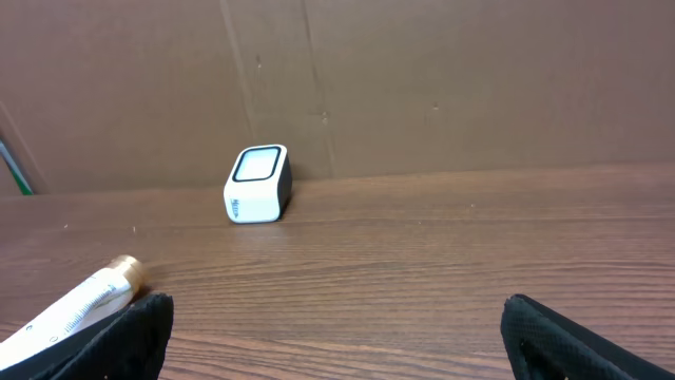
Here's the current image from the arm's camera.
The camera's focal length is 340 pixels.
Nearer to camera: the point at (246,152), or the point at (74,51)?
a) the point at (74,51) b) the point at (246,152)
b
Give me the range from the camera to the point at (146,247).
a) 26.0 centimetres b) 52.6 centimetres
b
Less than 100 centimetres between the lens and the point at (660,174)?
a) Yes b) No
a
